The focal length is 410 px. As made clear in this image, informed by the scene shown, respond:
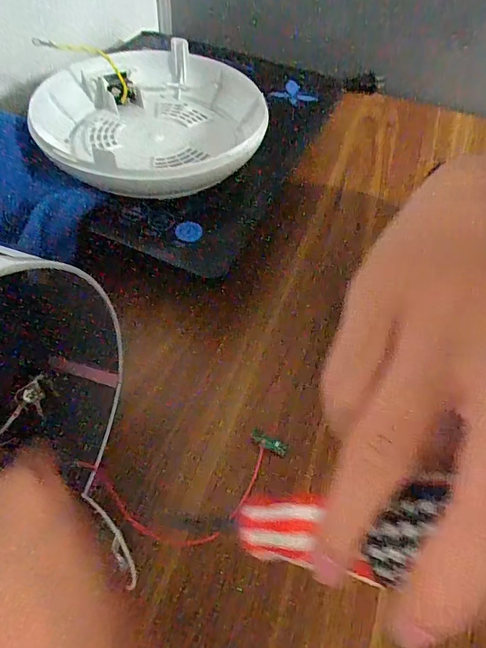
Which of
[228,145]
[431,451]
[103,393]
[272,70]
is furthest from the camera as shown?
[272,70]

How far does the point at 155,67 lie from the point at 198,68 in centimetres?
4.6

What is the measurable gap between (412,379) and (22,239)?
0.330m

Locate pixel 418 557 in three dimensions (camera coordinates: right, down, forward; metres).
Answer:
(0.051, 0.068, 0.121)

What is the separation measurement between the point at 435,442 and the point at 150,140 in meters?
0.374

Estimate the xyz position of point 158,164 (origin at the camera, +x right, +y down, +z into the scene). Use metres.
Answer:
(-0.075, -0.142, 0.366)

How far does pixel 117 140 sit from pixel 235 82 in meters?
0.138

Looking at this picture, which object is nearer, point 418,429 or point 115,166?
point 418,429

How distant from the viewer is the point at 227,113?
431 millimetres

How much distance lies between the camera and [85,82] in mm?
419

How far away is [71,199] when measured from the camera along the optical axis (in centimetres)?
34.1

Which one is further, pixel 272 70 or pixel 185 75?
pixel 272 70

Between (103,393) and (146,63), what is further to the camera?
(146,63)

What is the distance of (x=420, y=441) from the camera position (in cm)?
12.0

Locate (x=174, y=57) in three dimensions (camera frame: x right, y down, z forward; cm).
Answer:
(-7.2, -28.1, 43.5)

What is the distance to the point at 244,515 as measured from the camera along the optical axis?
0.581 ft

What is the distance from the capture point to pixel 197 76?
1.423ft

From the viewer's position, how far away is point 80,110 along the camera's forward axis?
42.6cm

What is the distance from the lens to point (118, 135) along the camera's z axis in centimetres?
39.2

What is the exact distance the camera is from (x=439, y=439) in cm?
11.9

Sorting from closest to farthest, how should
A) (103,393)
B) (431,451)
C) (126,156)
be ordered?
(431,451)
(103,393)
(126,156)

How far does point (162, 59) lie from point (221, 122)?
98 mm

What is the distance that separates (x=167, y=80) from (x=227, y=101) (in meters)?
0.071
